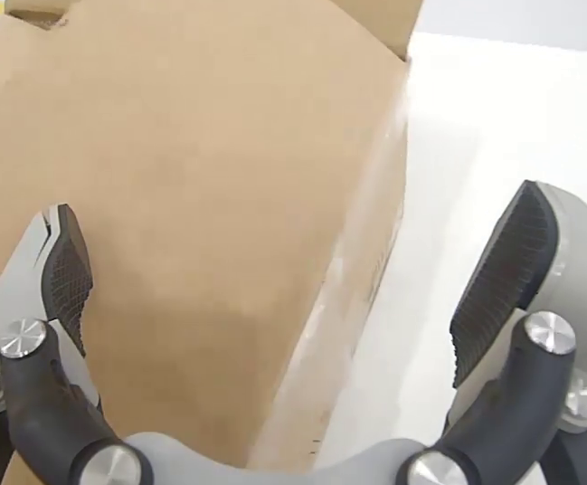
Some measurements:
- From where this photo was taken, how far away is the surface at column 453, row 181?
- The camera is 34.0 cm from the surface at column 453, row 181.
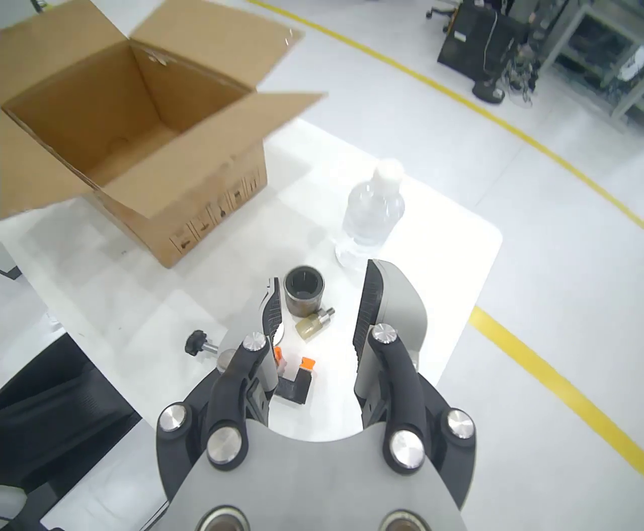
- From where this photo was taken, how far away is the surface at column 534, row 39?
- The camera is 196.4 cm from the surface at column 534, row 39.
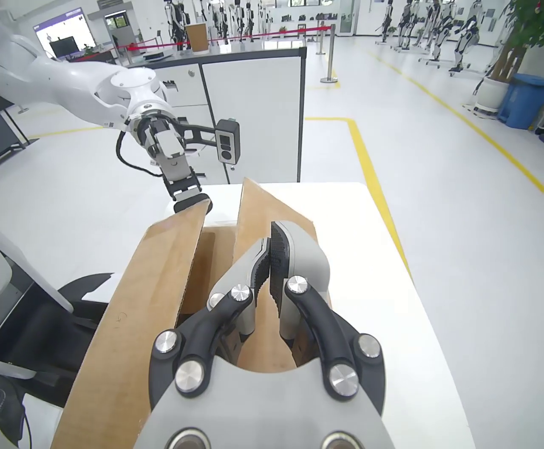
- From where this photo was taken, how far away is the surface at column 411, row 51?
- The camera is 381.4 cm from the surface at column 411, row 51.
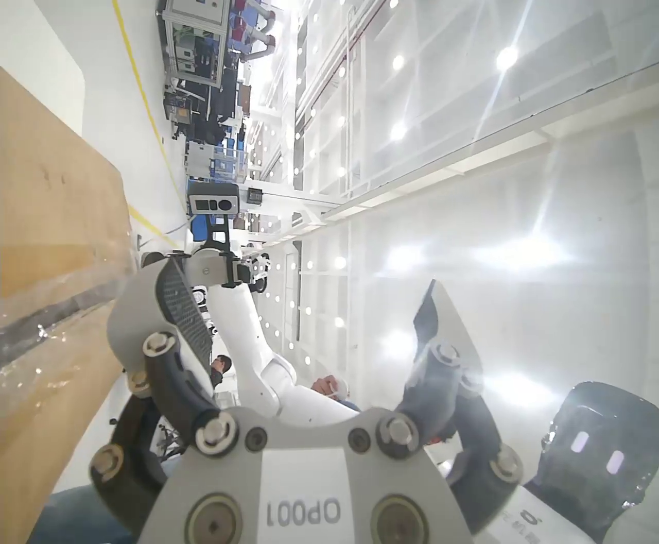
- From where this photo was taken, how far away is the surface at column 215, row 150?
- The camera is 667.1 cm from the surface at column 215, row 150.
